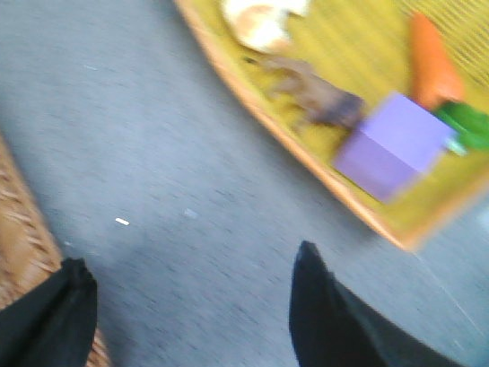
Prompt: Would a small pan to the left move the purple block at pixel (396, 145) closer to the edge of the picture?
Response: Yes.

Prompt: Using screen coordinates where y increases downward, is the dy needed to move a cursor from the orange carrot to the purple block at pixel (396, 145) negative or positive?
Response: Positive.

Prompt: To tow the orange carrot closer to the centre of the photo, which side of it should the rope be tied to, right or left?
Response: Left.

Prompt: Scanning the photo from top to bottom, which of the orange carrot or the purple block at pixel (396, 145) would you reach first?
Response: The orange carrot.

